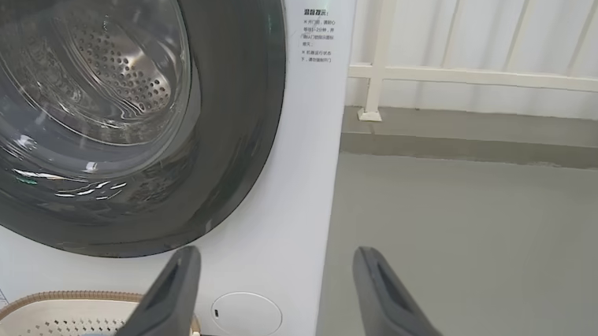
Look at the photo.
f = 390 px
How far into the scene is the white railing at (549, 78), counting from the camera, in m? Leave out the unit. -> 1.191
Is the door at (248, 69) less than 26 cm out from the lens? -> Nope
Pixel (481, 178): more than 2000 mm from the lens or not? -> Nope
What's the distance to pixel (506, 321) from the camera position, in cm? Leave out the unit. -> 68.2
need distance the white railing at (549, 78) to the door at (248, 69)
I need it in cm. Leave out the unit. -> 115.3
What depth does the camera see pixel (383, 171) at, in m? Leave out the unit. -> 1.124
